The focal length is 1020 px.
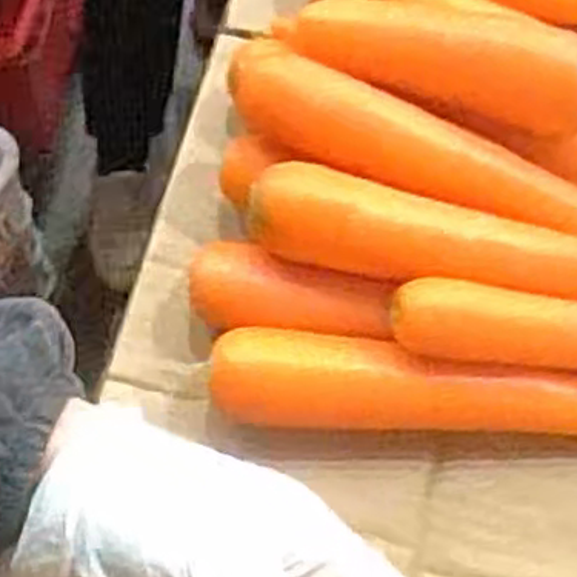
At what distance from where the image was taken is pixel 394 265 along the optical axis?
1.417ft

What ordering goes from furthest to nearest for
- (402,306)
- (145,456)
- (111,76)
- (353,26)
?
(111,76) > (353,26) > (402,306) > (145,456)

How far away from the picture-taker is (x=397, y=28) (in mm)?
462

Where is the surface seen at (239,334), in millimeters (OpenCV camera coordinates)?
(-21, 20, 432)

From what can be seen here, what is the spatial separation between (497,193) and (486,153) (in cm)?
1.8

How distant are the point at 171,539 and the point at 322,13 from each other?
27.3cm

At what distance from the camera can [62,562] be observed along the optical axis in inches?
11.44

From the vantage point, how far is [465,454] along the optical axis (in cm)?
44.7

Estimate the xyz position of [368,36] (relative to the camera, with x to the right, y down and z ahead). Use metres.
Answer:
(0.036, -0.116, 0.467)

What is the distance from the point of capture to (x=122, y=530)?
0.942ft

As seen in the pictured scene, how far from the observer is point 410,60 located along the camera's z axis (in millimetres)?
465

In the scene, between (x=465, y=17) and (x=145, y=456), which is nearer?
(x=145, y=456)

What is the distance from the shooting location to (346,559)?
0.31 metres

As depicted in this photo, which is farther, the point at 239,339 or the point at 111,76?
the point at 111,76

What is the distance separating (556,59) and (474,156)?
54 mm

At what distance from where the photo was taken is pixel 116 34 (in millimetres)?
1277

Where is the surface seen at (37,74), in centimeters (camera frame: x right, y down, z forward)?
(-32.3, -27.5, 128.6)

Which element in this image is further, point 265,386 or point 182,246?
point 182,246

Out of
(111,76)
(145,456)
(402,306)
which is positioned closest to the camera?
(145,456)

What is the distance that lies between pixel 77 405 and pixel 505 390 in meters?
0.20

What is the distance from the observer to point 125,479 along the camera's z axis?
0.30 metres

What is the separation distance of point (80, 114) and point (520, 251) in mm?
1007

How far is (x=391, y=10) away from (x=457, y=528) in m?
0.23
